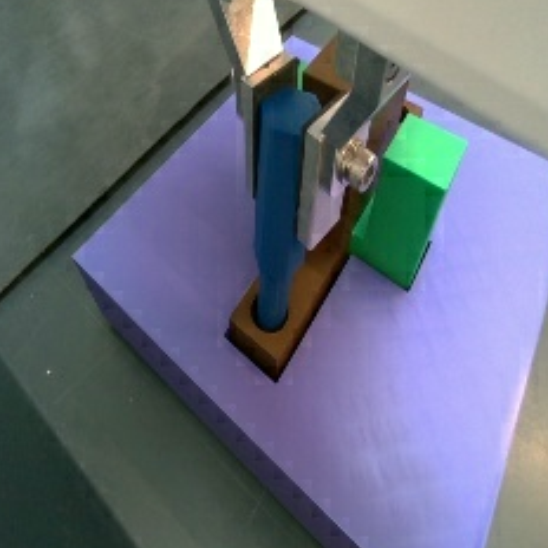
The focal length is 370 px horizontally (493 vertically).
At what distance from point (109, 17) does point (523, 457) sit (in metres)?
0.384

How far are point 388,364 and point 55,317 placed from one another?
22.5 centimetres

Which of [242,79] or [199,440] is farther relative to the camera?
[199,440]

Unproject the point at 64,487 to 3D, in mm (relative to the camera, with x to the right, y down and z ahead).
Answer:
(-108, 83, 187)

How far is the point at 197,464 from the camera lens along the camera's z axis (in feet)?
0.697

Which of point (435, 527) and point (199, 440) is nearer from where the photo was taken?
point (435, 527)

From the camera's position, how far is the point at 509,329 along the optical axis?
19.2cm

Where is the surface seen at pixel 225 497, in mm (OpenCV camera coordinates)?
(-27, 93, 204)

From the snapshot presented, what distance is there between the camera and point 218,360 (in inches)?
7.27

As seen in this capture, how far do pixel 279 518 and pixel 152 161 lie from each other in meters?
0.247

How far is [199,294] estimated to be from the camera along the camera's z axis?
7.96 inches

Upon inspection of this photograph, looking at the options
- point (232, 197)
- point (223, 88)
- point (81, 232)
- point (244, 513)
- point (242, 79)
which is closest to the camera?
point (242, 79)

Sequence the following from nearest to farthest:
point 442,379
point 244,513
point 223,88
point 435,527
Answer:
1. point 435,527
2. point 442,379
3. point 244,513
4. point 223,88

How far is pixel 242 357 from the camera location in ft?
0.606

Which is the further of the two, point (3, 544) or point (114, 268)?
point (114, 268)

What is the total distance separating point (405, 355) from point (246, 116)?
117mm

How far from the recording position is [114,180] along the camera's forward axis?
1.019 feet

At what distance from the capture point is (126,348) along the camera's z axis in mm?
246

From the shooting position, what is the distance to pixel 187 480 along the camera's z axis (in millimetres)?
208

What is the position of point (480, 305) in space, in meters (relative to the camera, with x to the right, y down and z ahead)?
(0.110, 0.013, 0.198)

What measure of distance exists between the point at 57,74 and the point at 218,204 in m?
0.167

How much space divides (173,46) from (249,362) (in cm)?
26.3

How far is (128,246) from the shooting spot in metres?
0.217
